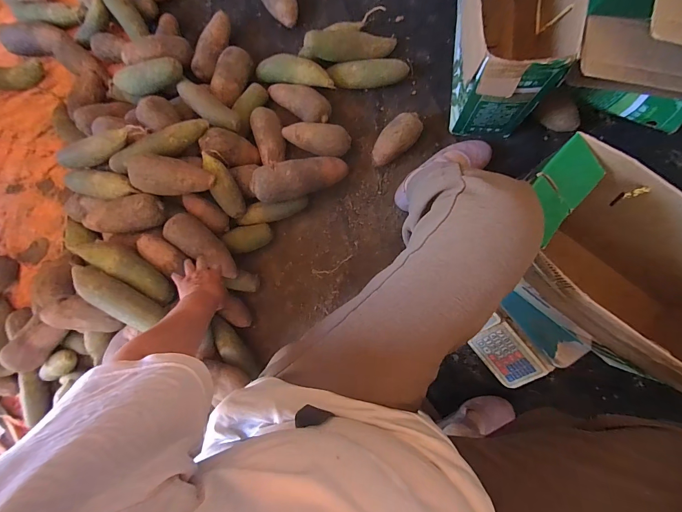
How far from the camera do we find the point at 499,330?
0.658 meters

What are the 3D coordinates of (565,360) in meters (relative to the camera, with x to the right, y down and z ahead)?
(0.417, 0.194, 0.604)

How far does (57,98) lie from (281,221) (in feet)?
2.337

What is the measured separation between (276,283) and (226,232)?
16.3cm

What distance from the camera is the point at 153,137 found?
2.174 feet

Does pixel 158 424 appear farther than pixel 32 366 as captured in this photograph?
No

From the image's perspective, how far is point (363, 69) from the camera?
29.06 inches

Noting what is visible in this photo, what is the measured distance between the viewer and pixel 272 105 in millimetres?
815

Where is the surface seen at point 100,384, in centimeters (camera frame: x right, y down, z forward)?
(-17.7, 9.5, 24.0)

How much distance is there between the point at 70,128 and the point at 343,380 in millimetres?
1007

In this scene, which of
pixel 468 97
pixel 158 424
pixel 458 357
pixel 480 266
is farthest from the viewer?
pixel 458 357

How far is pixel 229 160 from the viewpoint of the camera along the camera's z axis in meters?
0.733

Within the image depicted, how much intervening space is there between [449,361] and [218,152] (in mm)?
681

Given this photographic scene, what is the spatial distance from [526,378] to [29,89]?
55.93 inches

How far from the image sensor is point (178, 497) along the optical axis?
0.170 metres

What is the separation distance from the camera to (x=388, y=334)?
13.37 inches

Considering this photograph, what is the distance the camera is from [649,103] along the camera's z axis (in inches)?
25.12

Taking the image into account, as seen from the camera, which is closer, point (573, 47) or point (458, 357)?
point (573, 47)

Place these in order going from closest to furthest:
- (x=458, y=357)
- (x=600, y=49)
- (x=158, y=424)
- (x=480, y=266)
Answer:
1. (x=158, y=424)
2. (x=480, y=266)
3. (x=600, y=49)
4. (x=458, y=357)

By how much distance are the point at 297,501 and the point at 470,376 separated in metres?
0.611

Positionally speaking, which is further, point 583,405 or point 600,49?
point 583,405

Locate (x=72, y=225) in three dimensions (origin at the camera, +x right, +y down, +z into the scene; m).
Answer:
(-0.643, -0.073, 0.779)

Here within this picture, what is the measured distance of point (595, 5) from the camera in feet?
1.551
